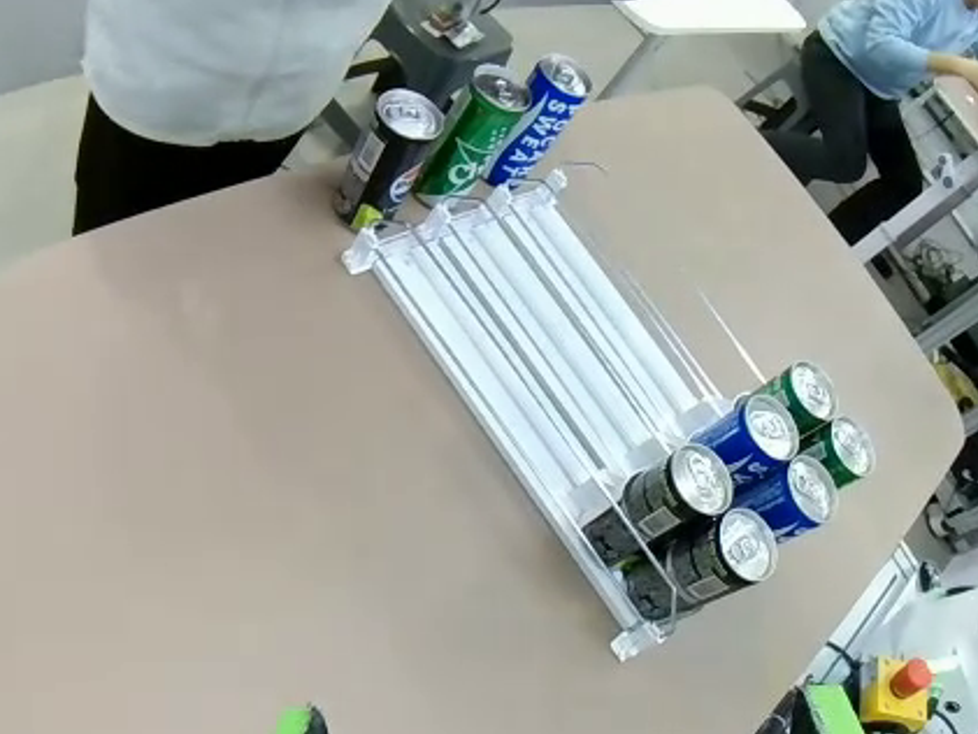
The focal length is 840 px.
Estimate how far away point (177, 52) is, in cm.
61.1
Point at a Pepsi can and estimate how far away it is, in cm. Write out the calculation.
Location: (756, 435)
Edge pixels: (729, 412), (776, 470)
Apparent size = √((776 - 729)² + (470 - 412)²) = 75 px
True size ≈ 5.3 cm
Depth = focal length × true size / apparent size = 840 × 5.3 / 75 = 59.4 cm
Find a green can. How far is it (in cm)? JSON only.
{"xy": [842, 447], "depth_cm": 61.1}
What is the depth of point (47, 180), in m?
1.513
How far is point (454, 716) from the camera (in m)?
0.540
